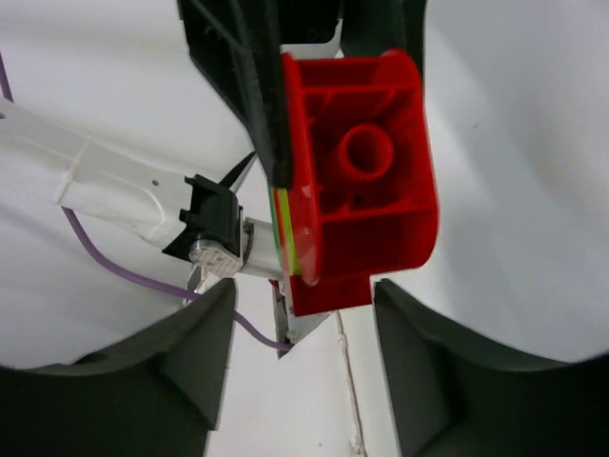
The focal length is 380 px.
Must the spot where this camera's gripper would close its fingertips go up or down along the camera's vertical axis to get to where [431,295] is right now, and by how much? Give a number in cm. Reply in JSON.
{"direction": "down", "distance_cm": 2.6}

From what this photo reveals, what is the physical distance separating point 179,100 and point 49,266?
65.9 cm

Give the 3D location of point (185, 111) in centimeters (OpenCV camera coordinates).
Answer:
(-24.1, -23.1, 71.2)

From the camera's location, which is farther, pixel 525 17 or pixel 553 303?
pixel 525 17

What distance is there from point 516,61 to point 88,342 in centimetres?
148.7

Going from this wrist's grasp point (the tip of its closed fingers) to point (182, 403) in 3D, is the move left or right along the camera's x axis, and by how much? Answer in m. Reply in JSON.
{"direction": "left", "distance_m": 0.027}

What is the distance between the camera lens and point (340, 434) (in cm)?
32.9

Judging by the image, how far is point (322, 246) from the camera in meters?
0.09

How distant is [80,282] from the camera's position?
108.6cm

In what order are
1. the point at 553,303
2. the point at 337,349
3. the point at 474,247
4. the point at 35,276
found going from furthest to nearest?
the point at 35,276
the point at 337,349
the point at 474,247
the point at 553,303

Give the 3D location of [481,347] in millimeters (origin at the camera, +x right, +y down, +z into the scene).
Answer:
(37, 25, 80)

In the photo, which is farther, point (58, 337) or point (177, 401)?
point (58, 337)

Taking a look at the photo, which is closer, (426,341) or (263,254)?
(426,341)

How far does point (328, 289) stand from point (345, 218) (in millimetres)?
60

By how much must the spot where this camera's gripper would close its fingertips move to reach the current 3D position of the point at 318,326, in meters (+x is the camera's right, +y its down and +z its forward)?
(0.010, 0.078, 0.253)

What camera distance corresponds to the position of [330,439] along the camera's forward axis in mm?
338

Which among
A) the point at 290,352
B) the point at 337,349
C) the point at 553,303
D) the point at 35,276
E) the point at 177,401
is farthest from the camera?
the point at 35,276

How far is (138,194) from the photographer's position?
336 millimetres

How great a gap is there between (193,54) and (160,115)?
0.64 m

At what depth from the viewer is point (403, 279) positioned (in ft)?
1.02

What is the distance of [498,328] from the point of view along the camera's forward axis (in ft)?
0.76

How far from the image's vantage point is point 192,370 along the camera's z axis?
9.2cm

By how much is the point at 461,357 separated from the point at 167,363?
0.06 meters

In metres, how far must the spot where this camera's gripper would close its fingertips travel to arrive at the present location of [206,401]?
0.06

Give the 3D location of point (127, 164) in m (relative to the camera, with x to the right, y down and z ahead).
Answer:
(-0.168, -0.063, 0.340)

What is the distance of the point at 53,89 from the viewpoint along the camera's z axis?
2.140 ft

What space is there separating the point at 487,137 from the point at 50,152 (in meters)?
0.34
